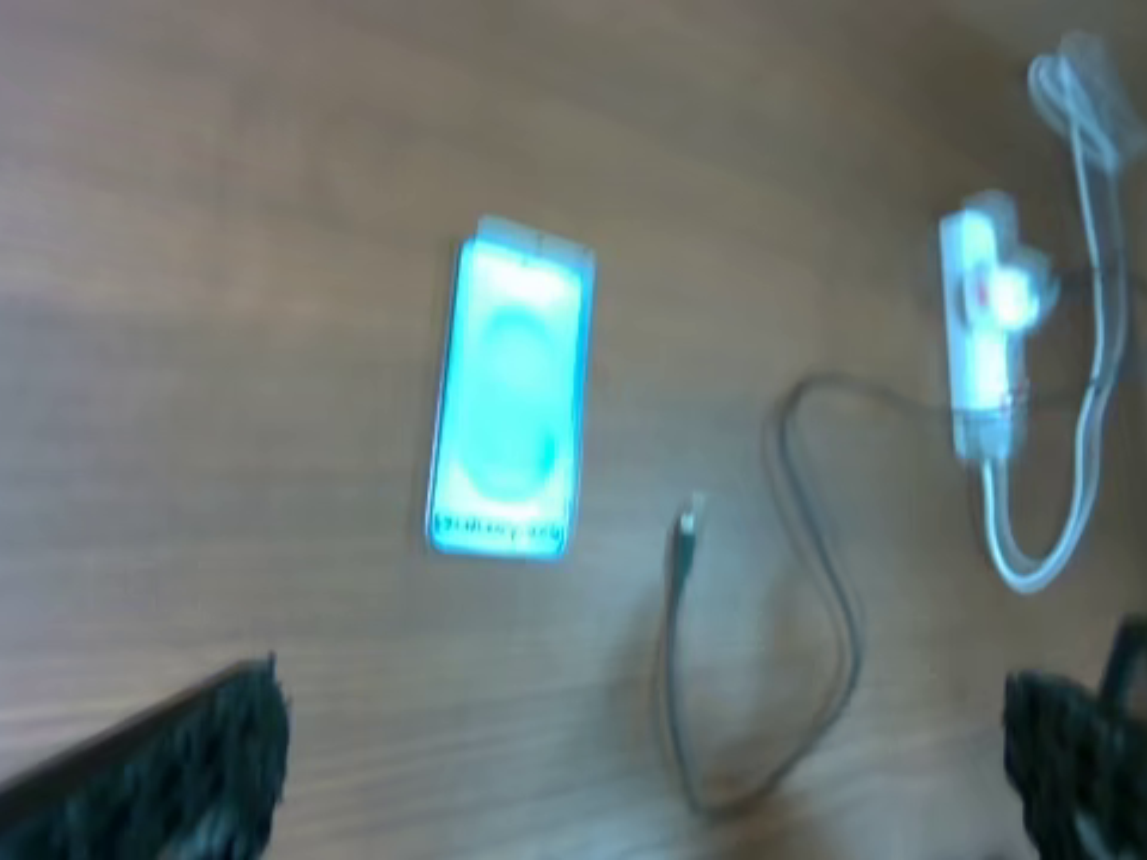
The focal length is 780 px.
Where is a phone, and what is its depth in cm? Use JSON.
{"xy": [503, 498], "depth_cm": 36.5}
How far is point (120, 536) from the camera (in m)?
0.271
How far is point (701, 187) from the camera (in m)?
0.474
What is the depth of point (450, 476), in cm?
34.9
